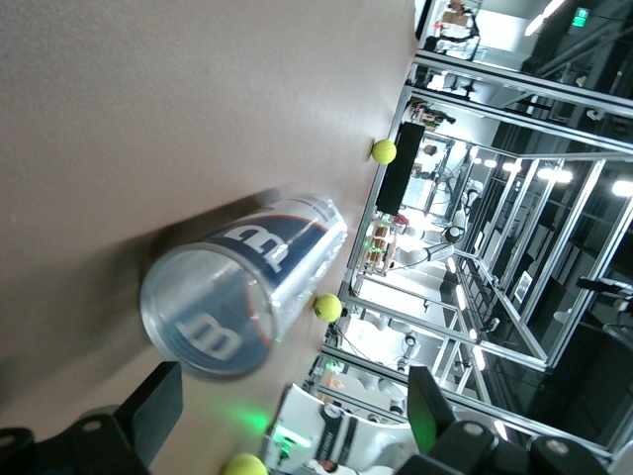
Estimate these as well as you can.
distance camera the can
(A) 9.5 inches
(B) 2.7 inches
(C) 5.1 inches
(D) 1.5 inches
A
What's the horizontal offset of the can from the tool tip in this view?
(A) right: 1.5 inches
(B) left: 1.5 inches
B
What is the up/down distance the TCP must travel in the tool frame to align with the can?
(A) up: 1.0 inches
(B) down: 1.0 inches
A
